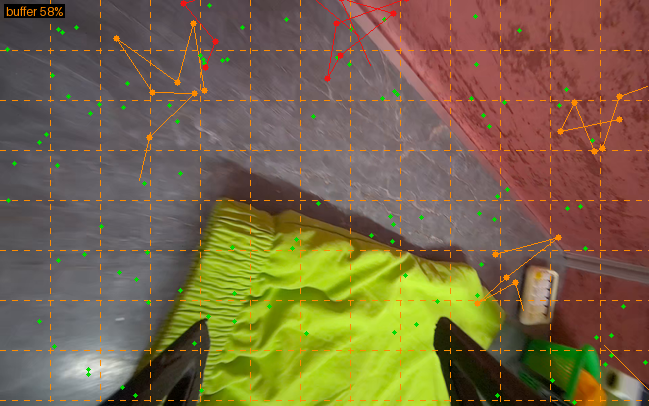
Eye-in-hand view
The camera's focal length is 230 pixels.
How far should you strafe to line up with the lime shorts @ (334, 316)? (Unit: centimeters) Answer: 1.5 to the right
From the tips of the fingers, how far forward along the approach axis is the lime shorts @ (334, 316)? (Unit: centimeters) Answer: 10.8
